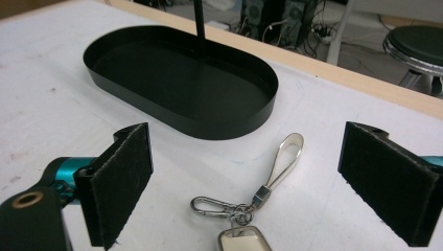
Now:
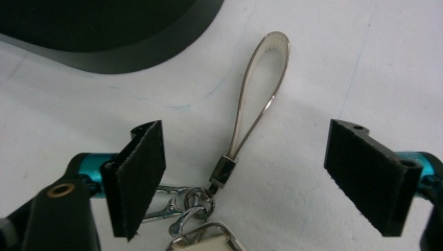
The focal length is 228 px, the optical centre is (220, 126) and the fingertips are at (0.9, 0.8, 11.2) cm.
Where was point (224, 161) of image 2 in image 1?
[263, 188]
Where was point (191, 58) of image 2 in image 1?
[247, 140]
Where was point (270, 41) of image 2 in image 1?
[292, 138]
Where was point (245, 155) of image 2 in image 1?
[274, 195]
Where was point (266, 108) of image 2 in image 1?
[290, 167]
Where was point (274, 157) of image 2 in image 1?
[292, 200]
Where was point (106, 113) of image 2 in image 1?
[193, 157]
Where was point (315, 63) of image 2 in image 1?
[317, 155]
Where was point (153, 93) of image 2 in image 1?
[223, 152]
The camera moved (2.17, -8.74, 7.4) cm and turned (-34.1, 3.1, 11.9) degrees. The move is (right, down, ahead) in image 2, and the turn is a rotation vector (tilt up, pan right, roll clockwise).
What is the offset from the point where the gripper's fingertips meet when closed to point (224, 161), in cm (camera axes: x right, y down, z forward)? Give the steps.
Match in image 1: (263, 188)
Lens distortion: small
With the camera's turn undone = (263, 188) rotated by (34.1, -3.1, -11.9) degrees = (249, 40)
Disparity in y = 40 - 161 = -121 px
Pixels from centre = 40 - 126 = -86 px
Depth = (focal length * move down - pixels from centre * move ahead) / disparity = (228 * (-8.74) - (-86) * 7.4) / (-121) = (-1992.72 - (-636.4)) / (-121) = -1356.32 / (-121) = 11.2 cm
Right of the camera = (x - centre x) * depth / focal length = (224 - 220) * 11.2 / 228 = 0.2 cm
Down from the camera = (y - centre y) * depth / focal length = (161 - 126) * 11.2 / 228 = 1.7 cm
Offset = (right, down, depth) - fingertips = (0.2, 1.7, 11.2) - (0.9, 0.8, 11.2) = (-0.7, 0.9, 0.0) cm
Would closing now pinch that exact spot? yes
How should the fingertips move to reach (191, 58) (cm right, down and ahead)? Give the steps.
Match in image 1: (247, 140)
Lens distortion: small
With the camera's turn undone = (247, 140) rotated by (34.1, -3.1, -11.9) degrees = (224, -13)
Disparity in y = -13 - 58 = -71 px
Pixels from centre = -13 - 126 = -139 px
Depth = (focal length * move down - pixels from centre * move ahead) / disparity = (228 * (-8.74) - (-139) * 7.4) / (-71) = (-1992.72 - (-1028.6)) / (-71) = -964.12 / (-71) = 13.6 cm
Right of the camera = (x - centre x) * depth / focal length = (191 - 220) * 13.6 / 228 = -1.7 cm
Down from the camera = (y - centre y) * depth / focal length = (58 - 126) * 13.6 / 228 = -4.1 cm
Offset = (right, down, depth) - fingertips = (-1.7, -4.1, 13.6) - (0.9, 0.8, 11.2) = (-2.6, -4.9, 2.4) cm
Would closing now pinch that exact spot? no
